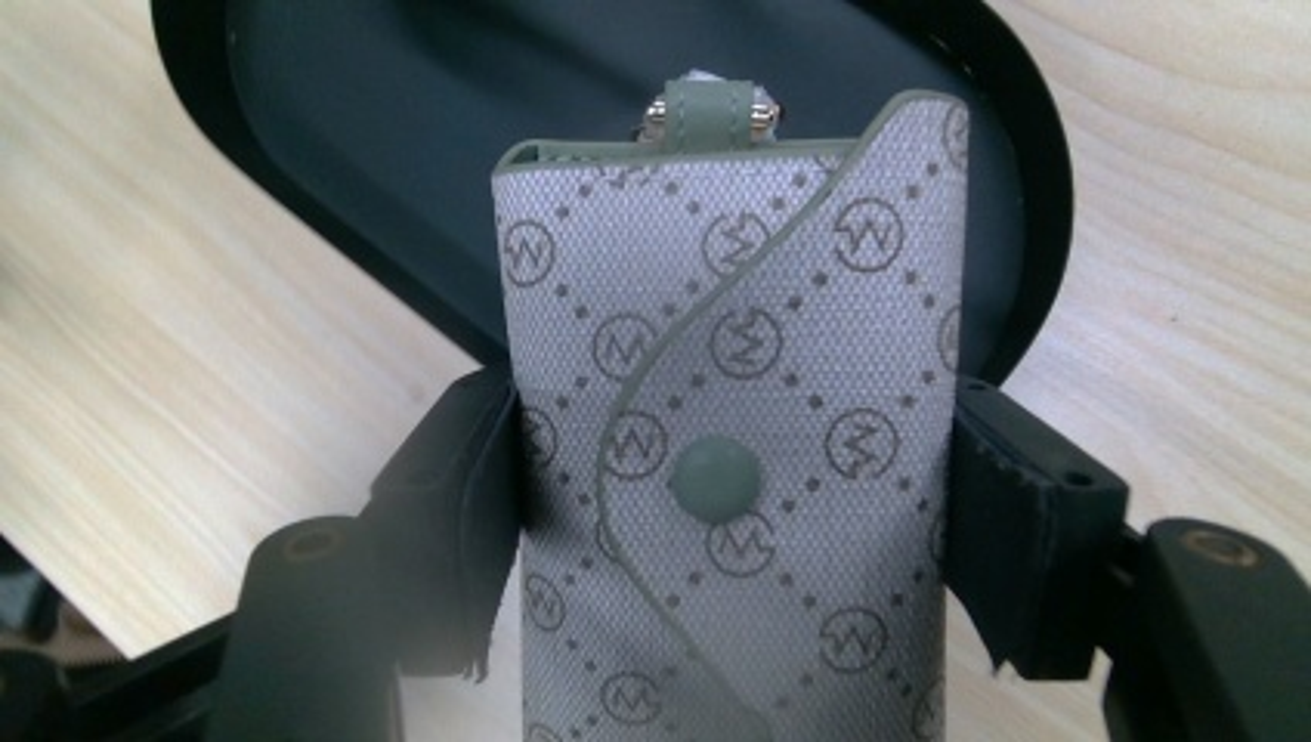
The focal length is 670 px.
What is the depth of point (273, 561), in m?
0.06
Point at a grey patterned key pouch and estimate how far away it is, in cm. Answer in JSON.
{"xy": [731, 264], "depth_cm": 7.6}
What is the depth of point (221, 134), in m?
0.22
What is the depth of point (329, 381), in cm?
23.4
